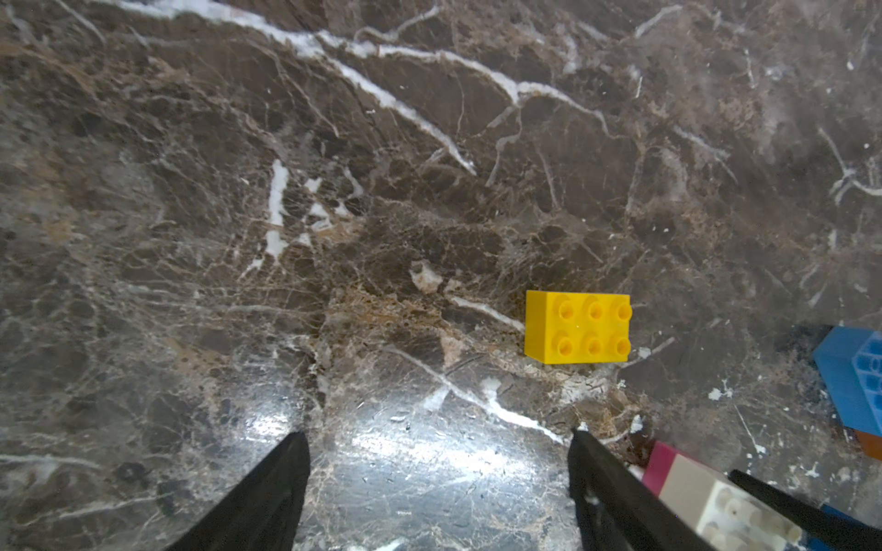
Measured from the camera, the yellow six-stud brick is 14.6 centimetres away.
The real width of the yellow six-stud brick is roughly 3.1 centimetres.
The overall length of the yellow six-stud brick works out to 5.1 centimetres.
